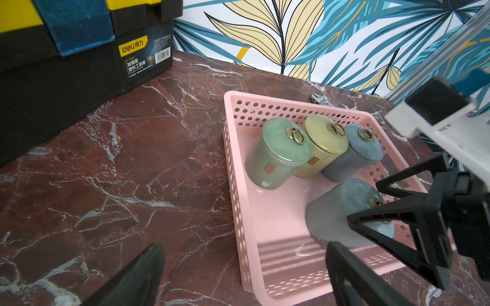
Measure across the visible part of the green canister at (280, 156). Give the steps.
Actual span: about 6.8 cm
Opposite edges: (256, 143), (300, 167)
Span in the image = sqrt((300 - 256)^2 + (167 - 143)^2) = 50 px
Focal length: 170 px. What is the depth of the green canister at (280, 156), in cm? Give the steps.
Distance from the camera = focal length * actual span / span in the image = 170 * 6.8 / 50 = 23.1 cm
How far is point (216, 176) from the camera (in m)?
0.278
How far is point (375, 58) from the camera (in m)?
0.586
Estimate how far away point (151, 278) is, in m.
0.083
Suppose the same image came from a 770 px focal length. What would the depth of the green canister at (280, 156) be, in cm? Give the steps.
Distance from the camera = focal length * actual span / span in the image = 770 * 6.8 / 50 = 104.7 cm
